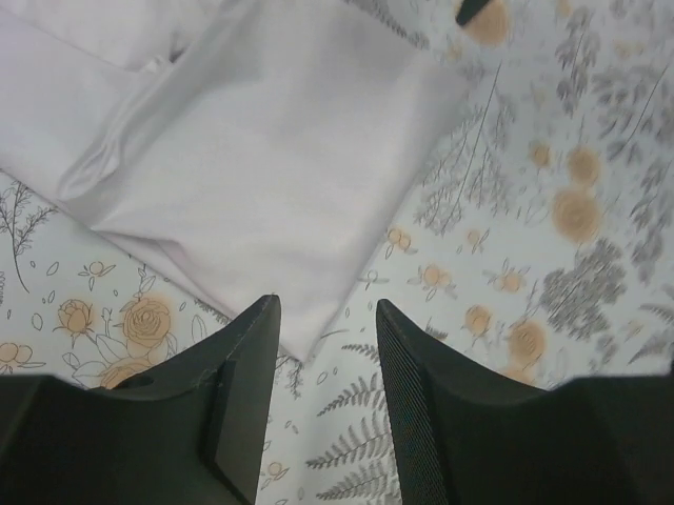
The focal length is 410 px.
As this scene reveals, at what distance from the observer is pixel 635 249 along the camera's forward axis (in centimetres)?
31.4

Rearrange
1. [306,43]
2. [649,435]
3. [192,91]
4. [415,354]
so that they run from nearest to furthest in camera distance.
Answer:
[649,435]
[415,354]
[192,91]
[306,43]

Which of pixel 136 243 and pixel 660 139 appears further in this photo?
pixel 660 139

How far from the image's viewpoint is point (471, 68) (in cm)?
31.4

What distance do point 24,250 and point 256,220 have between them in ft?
0.440

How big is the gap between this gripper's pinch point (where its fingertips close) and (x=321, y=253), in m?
0.121

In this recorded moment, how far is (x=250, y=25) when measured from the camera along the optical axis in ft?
0.936

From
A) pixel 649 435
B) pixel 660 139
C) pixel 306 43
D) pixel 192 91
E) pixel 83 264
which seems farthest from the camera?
pixel 660 139

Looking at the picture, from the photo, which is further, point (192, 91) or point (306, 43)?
point (306, 43)

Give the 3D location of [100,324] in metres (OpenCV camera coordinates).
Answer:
(-0.132, 0.040, 0.237)

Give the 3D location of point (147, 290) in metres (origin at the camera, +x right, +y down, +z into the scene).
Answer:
(-0.108, 0.021, 0.245)

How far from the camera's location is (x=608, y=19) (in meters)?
0.348

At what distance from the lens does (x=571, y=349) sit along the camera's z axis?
29.0cm

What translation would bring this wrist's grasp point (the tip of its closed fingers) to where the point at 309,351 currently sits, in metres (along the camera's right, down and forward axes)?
(-0.011, 0.041, 0.107)

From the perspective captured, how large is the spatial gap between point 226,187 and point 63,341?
0.130 metres

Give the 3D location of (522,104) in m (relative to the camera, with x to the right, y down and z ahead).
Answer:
(0.150, -0.117, 0.317)

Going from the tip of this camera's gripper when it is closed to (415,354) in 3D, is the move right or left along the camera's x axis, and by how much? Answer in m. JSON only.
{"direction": "right", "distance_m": 0.021}

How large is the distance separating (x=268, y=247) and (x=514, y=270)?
0.173 meters

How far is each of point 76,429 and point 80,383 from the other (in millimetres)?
232

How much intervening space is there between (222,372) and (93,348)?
7.66 inches

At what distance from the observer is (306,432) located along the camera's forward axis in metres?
0.248

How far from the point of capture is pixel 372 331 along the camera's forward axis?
0.872ft

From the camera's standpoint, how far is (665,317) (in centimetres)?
30.9

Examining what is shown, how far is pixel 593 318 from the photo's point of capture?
0.975 feet

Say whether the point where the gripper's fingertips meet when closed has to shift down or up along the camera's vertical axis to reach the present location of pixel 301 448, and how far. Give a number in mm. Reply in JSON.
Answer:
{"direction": "down", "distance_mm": 97}

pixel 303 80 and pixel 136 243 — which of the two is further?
pixel 303 80

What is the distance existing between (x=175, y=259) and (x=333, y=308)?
102 mm
